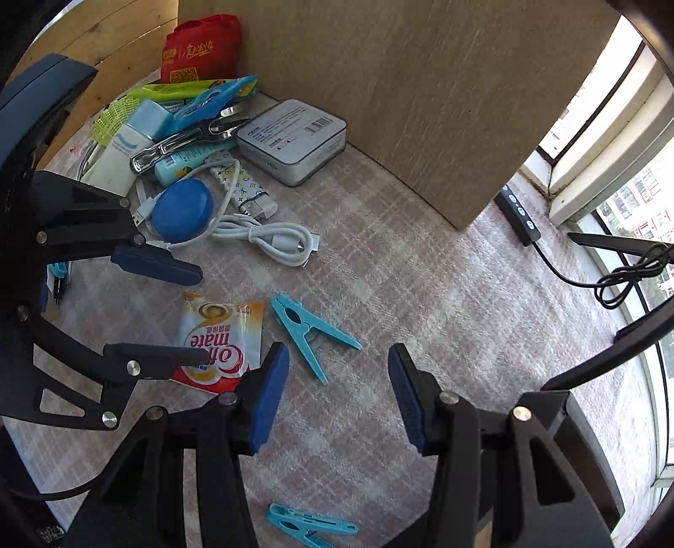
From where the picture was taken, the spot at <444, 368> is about 14.5 cm away.
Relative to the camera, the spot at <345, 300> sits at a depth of 15.5 cm.
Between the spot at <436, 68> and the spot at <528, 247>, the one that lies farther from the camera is the spot at <528, 247>.
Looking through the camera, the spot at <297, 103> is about 17.8 cm away.
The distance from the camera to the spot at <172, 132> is 15.1 cm.
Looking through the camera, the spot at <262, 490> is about 11.3 cm away.
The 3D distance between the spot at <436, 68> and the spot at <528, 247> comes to 16.1 cm.
